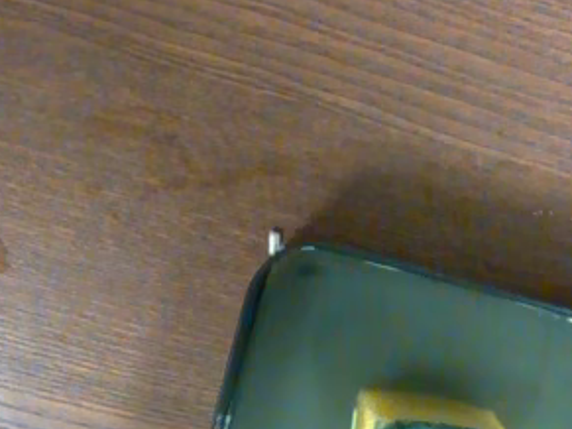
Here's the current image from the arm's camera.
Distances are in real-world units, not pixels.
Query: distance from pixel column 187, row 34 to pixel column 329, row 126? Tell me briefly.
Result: Approximately 6.4 centimetres.
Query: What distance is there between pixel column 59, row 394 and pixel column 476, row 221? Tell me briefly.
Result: That's roughly 18.5 centimetres.
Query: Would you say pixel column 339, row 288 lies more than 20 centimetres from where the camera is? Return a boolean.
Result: True
